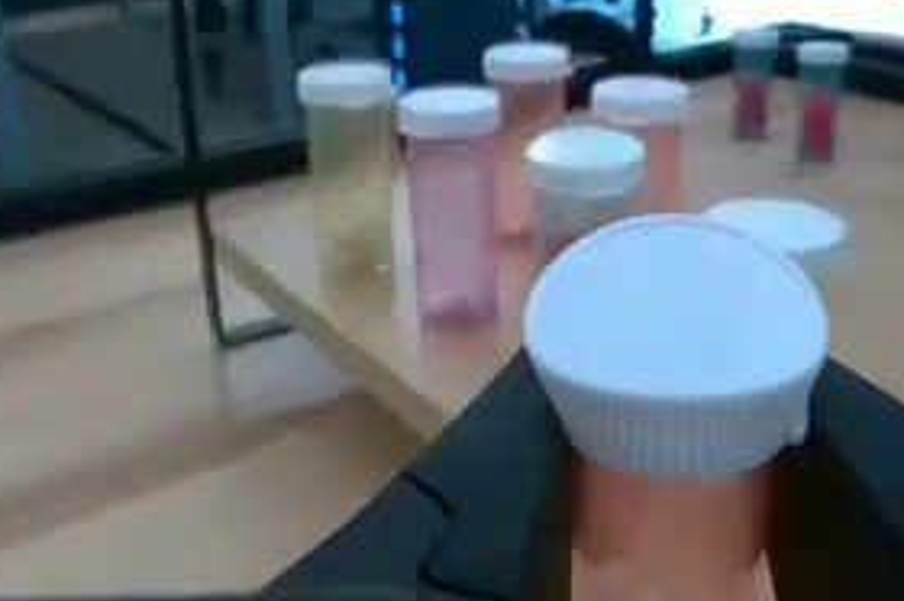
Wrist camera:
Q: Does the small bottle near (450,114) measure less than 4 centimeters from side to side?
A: Yes.
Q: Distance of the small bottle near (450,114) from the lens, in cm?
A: Approximately 26.6 centimeters.
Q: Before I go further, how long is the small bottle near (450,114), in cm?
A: Estimated 6.3 centimeters.
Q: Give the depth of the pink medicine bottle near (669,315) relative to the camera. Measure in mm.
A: It's 89 millimeters away.
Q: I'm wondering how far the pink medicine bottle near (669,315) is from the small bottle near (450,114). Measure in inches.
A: Close to 7.2 inches.
